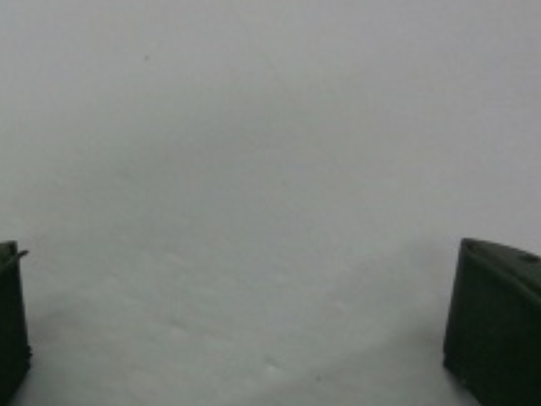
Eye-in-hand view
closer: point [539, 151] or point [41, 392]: point [41, 392]
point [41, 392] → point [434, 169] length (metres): 0.10
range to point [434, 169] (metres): 0.13
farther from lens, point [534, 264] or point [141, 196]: point [141, 196]
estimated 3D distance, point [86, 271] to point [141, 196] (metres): 0.02
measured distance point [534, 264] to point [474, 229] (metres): 0.04
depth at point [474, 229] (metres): 0.12
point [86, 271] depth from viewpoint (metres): 0.10
